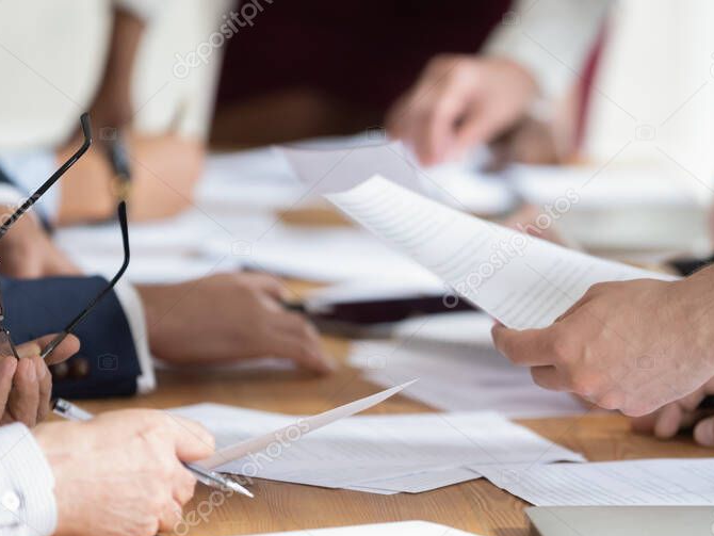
Prompt: Estimate the camera's range to the shirt cuff seen at (1,489). Round it.
Response: Roughly 98cm

Prompt: How much distance separates the camera from the pen seen at (192,468)? Round it.
Response: Roughly 107cm

